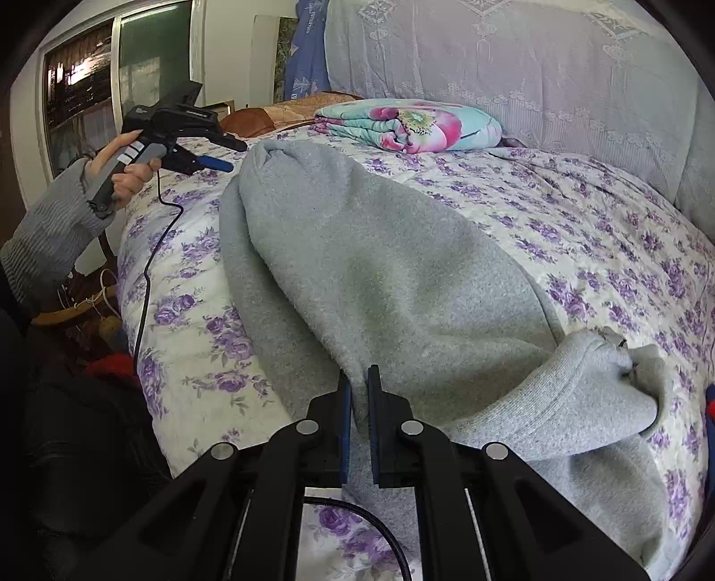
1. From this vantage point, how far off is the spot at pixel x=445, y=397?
The spot at pixel x=445, y=397 sits about 13 centimetres away.
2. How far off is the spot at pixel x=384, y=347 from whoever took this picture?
The camera is 14 centimetres from the spot at pixel x=384, y=347.
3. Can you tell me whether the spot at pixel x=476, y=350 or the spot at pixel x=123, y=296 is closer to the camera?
The spot at pixel x=476, y=350.
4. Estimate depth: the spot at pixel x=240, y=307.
Estimated at 19 centimetres.
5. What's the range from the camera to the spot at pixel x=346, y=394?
Close to 10 centimetres.
